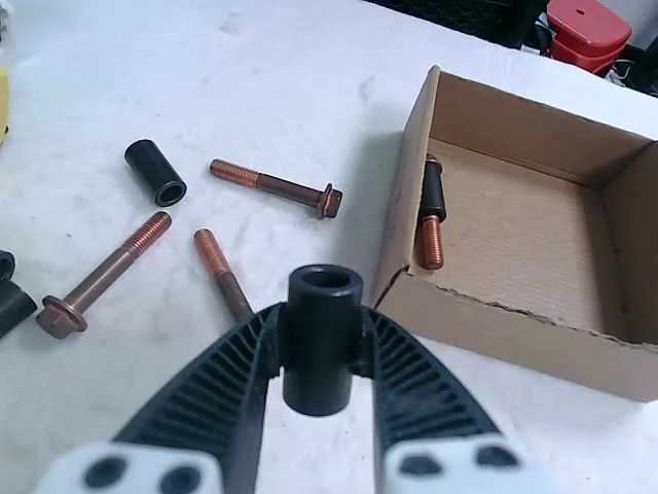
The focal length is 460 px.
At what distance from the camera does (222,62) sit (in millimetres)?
319

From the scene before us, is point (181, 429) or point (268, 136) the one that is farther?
point (268, 136)

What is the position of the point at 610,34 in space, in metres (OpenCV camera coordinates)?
(0.701, -0.548, 1.195)

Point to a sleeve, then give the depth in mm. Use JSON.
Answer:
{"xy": [321, 360], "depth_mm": 122}

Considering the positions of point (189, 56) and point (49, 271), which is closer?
point (49, 271)

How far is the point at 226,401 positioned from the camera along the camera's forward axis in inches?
3.62

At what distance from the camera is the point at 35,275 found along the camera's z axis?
20.7cm

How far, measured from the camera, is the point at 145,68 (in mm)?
299

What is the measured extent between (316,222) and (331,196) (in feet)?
0.06

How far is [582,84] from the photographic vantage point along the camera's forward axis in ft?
1.34

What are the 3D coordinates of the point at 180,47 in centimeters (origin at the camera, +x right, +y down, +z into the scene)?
(-10.8, -13.6, 31.9)

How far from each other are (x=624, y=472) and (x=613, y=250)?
0.14 m

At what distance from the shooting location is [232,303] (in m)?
0.21

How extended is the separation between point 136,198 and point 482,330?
0.18 meters

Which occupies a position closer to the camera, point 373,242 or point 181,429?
point 181,429

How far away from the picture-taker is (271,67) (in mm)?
328

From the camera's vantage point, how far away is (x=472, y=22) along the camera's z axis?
2.163ft

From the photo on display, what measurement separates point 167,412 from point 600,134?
30.0 centimetres
